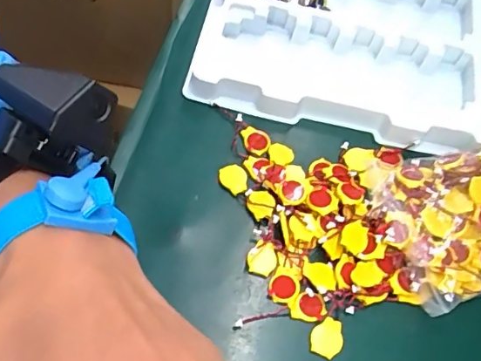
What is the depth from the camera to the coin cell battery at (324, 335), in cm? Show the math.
Edges: (328, 316), (328, 360)
True size across the view: about 2.8 cm
Size in the image = 360 - 316 = 44 px
Focal length: about 500 px
Depth = focal length * true size / size in the image = 500 * 2.8 / 44 = 31.8 cm
